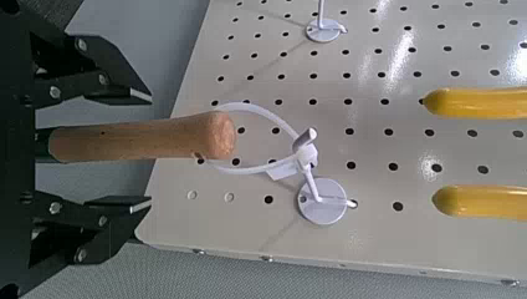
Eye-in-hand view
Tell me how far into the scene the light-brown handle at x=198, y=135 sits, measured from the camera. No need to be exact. 10 cm
